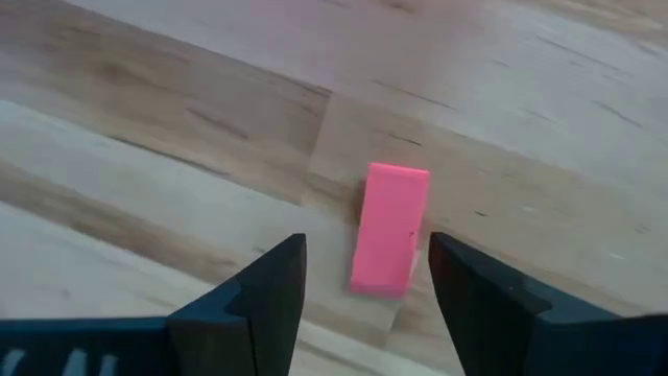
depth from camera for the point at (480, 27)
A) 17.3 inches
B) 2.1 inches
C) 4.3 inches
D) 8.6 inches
C)
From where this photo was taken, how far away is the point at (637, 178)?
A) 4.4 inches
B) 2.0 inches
A)
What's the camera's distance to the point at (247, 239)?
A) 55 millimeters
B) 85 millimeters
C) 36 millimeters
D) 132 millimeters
D)
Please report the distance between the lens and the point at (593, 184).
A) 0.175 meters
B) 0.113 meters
B)
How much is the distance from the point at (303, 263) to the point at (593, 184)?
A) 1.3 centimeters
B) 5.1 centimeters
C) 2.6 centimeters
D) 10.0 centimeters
D)
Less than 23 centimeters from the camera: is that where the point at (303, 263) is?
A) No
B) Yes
B)
